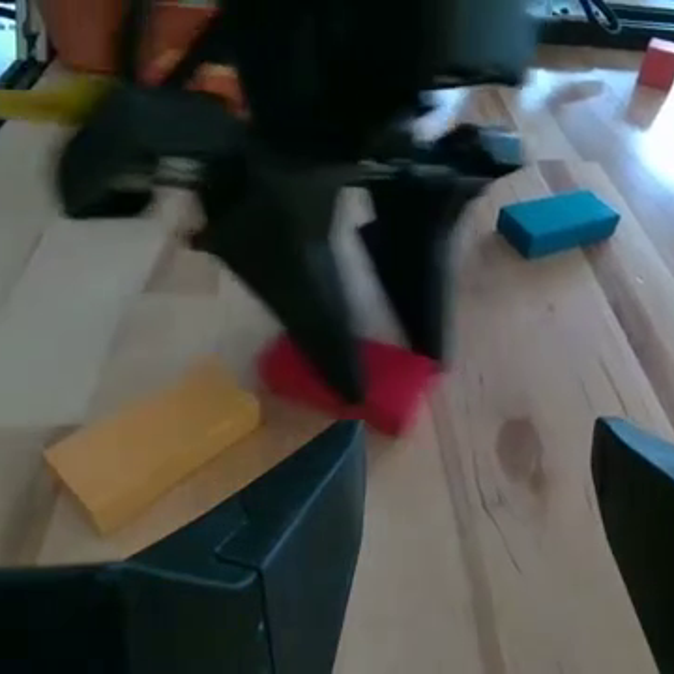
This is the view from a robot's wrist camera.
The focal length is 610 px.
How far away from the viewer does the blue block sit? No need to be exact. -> 31 centimeters
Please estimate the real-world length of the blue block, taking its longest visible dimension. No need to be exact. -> 6 centimeters
